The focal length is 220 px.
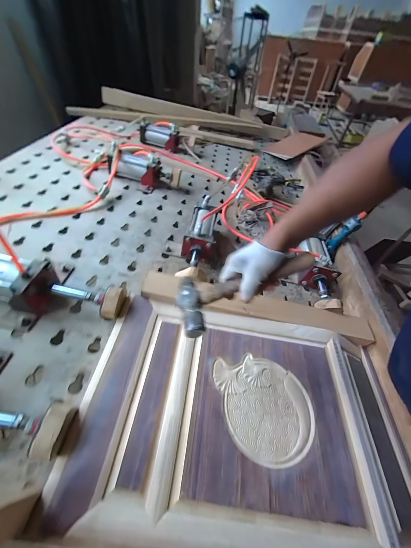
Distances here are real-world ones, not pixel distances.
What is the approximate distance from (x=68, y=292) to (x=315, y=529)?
66.1 cm

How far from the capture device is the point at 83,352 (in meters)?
0.516

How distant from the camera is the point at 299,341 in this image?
564mm

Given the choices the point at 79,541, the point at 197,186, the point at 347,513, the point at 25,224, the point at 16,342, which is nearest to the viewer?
the point at 79,541

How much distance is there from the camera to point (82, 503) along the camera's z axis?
1.103 feet

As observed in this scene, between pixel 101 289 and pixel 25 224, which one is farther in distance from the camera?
pixel 25 224

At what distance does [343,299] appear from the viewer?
0.790 m

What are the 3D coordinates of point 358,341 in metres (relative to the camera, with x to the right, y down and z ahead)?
(0.435, 0.193, 0.616)

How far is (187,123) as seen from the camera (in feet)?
5.134

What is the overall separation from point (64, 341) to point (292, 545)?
57.1 cm

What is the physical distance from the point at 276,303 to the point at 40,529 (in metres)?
0.598

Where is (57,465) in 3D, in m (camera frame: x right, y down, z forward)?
(-0.245, 0.318, 0.359)

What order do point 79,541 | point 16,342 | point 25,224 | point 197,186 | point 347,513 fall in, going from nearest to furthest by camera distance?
point 79,541
point 347,513
point 16,342
point 25,224
point 197,186

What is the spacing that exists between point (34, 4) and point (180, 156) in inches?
40.27

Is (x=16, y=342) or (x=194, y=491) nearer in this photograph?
(x=194, y=491)

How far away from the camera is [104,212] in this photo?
2.742 ft

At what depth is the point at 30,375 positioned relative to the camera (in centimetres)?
46.6

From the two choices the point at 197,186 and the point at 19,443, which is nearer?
the point at 19,443

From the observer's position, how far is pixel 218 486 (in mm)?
369

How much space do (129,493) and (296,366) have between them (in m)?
0.404

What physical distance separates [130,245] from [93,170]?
1.571ft

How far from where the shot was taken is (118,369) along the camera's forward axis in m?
0.463

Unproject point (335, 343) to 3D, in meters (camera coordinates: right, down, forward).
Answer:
(0.342, 0.183, 0.569)
